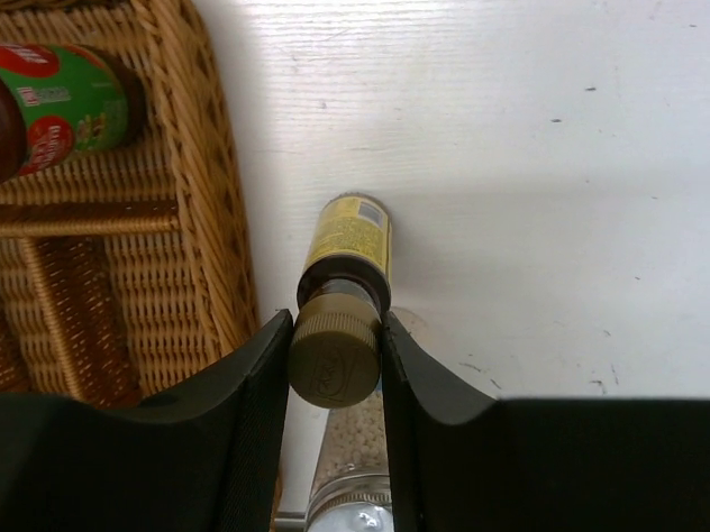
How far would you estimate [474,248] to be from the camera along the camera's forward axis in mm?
267

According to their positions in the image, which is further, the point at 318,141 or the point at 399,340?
the point at 318,141

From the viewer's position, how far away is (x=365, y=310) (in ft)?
0.459

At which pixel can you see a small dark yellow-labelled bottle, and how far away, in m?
(347, 238), 0.184 m

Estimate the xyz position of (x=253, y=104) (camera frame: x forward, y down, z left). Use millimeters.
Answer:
(249, -91, 57)

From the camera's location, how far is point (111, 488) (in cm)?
4.6

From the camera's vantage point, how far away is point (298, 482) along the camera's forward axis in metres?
0.347

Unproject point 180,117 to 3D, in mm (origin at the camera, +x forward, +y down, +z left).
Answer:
(193, -65, 77)

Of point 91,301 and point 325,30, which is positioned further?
point 91,301

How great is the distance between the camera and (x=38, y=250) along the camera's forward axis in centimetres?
23.1

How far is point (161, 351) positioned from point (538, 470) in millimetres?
315

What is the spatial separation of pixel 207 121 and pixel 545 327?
23.3cm

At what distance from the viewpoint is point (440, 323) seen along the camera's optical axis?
0.287m

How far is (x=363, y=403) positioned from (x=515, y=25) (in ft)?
0.666

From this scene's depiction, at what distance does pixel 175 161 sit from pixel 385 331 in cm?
13.7

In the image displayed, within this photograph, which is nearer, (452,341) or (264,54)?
(264,54)

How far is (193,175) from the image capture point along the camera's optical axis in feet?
0.657

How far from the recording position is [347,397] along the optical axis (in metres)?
0.134
